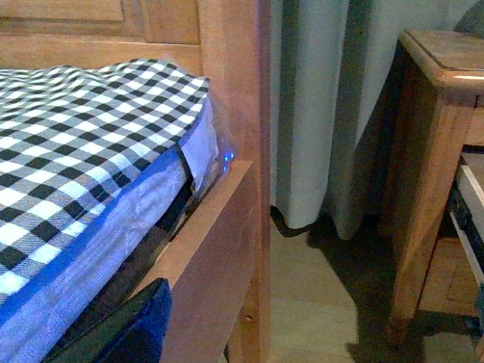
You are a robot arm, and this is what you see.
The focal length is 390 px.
> Sideways, where's the checked mattress seen at (66, 151) compared to the fingertips? Measure in centimetres.
13.7 left
> tcp to the checked mattress seen at (66, 151) along the approach axis, how far
Measure in centimetres. Digits only.
13.4
